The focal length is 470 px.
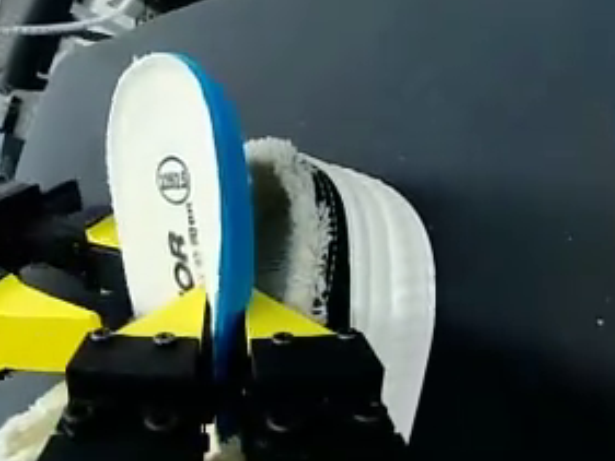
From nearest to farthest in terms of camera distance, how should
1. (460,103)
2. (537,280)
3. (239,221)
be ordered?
(239,221)
(537,280)
(460,103)

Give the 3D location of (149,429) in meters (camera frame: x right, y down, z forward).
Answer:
(-0.025, 0.036, 0.072)

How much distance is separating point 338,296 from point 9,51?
1.128 metres

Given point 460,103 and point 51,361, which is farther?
point 460,103

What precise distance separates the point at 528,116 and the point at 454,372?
0.263 feet

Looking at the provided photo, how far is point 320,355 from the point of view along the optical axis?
88mm

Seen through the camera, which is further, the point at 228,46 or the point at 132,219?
the point at 228,46

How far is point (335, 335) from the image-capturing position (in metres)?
0.094

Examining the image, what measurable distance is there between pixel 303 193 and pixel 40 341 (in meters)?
0.082

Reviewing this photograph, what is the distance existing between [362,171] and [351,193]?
51 millimetres

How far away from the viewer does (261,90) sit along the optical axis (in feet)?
0.709

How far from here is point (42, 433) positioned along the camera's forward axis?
3.91 inches

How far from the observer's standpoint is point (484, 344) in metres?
0.129

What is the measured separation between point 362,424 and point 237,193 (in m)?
0.056

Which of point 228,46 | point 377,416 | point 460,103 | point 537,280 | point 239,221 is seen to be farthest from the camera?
point 228,46

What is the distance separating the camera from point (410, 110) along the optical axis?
160mm

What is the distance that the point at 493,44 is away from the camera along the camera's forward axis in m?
0.140

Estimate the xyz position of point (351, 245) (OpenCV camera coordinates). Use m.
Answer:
(0.011, 0.004, 0.116)

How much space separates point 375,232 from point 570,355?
0.222 feet

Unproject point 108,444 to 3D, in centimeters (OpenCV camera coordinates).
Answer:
(-3.1, 3.8, 6.7)

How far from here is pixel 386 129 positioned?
166 millimetres

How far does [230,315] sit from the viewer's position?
101 mm

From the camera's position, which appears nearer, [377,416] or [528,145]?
[377,416]
